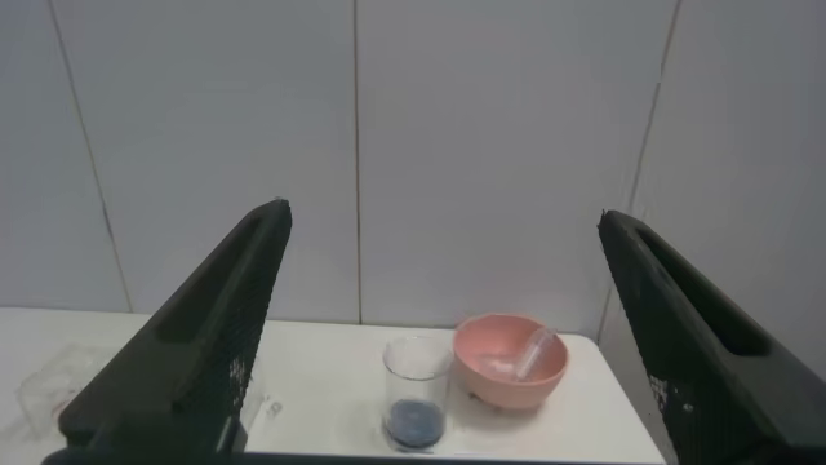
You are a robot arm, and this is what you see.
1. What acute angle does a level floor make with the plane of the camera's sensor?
Approx. 68 deg.
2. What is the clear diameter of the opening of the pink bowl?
Approx. 14.3 centimeters.
